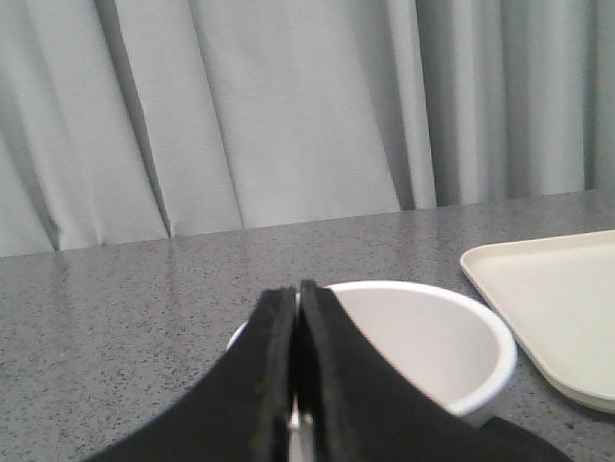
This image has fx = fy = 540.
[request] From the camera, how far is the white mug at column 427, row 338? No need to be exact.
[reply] Around 9in.
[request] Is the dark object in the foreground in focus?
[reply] No, it's blurry.
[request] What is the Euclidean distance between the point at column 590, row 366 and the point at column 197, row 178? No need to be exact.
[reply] Around 18in.
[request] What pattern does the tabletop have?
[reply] It has a fine speckled pattern.
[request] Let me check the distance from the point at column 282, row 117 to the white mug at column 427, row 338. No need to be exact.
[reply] Around 17in.
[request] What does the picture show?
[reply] A white, rounded vessel sits close to the camera on a speckled grey surface, with a pale tray-like object to the right, a curtain behind and dark gripper parts in front.
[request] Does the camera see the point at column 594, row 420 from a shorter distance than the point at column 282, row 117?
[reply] Yes.
